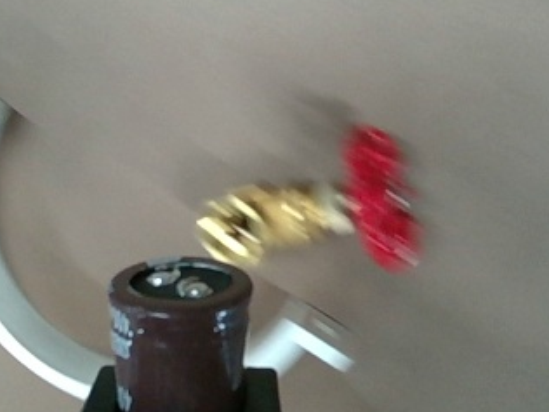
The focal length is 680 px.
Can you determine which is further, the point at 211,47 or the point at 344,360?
the point at 344,360

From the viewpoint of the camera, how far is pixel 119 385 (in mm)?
142

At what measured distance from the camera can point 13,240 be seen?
30.1 cm

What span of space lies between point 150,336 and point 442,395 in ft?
0.655

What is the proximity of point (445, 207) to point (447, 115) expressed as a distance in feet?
0.121

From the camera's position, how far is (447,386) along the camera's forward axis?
0.295 metres

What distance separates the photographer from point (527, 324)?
283mm

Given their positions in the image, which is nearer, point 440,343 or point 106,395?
point 106,395

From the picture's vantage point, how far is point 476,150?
10.43 inches

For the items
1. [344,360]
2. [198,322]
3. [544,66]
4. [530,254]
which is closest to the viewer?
[198,322]

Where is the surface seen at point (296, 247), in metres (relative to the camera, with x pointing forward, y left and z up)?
(0.285, -0.009, -0.017)

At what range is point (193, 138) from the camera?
10.87 inches

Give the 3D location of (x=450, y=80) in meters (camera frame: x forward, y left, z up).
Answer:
(0.258, -0.066, 0.048)

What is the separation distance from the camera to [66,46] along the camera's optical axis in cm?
27.1

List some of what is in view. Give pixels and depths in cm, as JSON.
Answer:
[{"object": "brass valve", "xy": [310, 214], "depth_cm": 25.3}, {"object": "electrolytic capacitor", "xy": [178, 383], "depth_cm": 13.2}]

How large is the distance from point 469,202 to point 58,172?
0.172 m

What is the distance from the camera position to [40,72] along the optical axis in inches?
10.84
